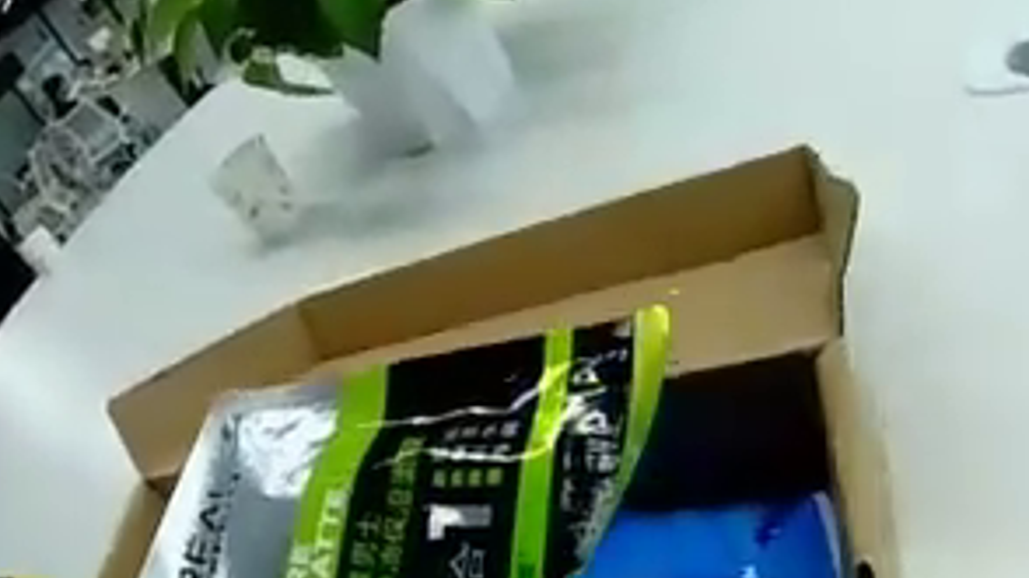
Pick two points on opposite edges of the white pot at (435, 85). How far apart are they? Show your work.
Physical size ≈ 13.5 cm
Edges: (367, 124), (492, 28)
Size in the image = √((492 − 367)² + (124 − 28)²) = 158 px
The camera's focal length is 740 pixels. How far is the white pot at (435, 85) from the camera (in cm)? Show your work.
Depth = focal length × physical size / size in the image = 740 × 13.5 / 158 = 63.2 cm
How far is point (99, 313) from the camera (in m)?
0.82
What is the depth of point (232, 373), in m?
0.36
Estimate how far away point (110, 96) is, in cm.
465.6
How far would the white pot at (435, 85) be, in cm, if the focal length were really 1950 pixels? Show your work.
Depth = focal length × physical size / size in the image = 1950 × 13.5 / 158 = 166.6 cm
